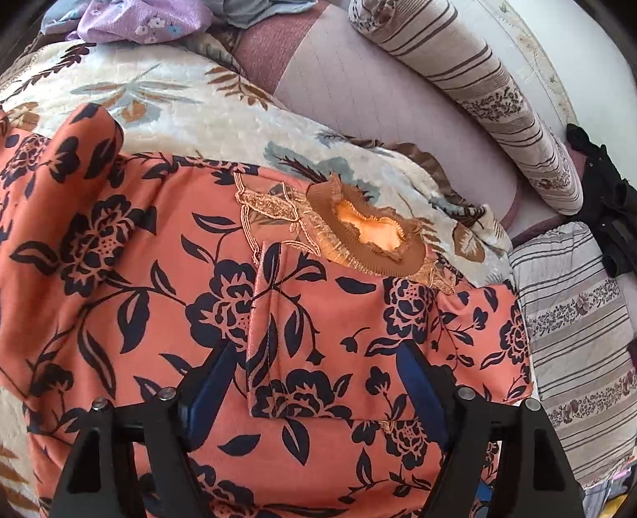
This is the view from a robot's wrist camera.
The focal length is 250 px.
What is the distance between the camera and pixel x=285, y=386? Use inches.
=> Maybe 5.4 inches.
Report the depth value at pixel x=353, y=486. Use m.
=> 0.121 meters or so.
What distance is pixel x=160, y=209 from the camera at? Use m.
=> Somewhere near 0.146 meters.
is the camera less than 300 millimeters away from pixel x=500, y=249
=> no
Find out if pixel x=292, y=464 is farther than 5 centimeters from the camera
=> yes
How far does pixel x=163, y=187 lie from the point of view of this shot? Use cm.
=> 15.1 centimeters, roughly.
